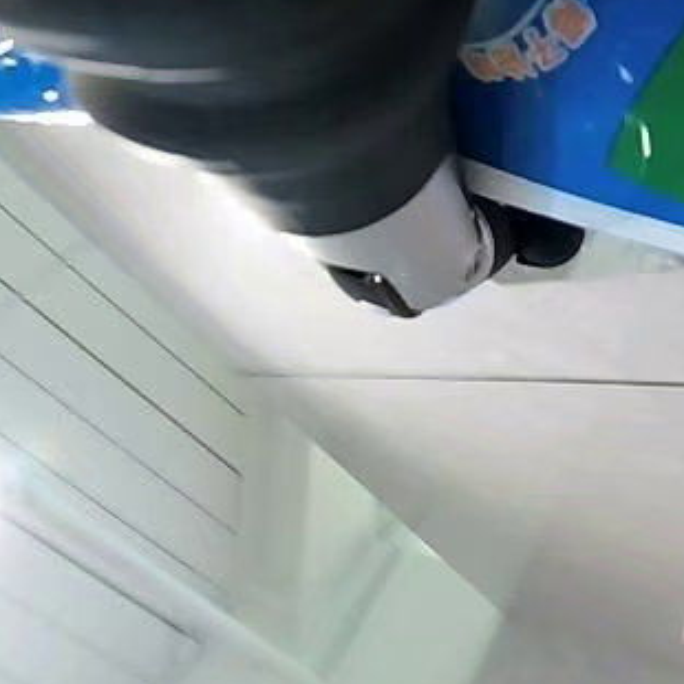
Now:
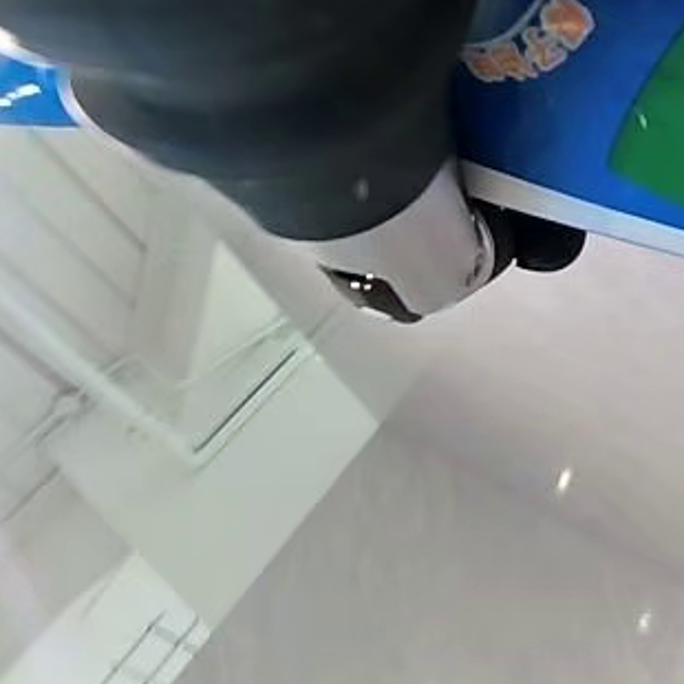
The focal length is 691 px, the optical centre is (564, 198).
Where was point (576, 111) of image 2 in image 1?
moved
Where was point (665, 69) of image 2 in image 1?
moved
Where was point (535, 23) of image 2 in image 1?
moved
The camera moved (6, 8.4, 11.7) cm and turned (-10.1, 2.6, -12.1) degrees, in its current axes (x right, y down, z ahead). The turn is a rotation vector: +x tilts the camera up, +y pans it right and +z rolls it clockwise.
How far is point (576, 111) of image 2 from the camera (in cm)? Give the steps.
Match in image 1: it moved, so can't triangulate
Depth by eye ~ 9.4 cm
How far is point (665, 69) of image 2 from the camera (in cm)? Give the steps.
Match in image 1: it moved, so can't triangulate
Depth by eye ~ 9.2 cm
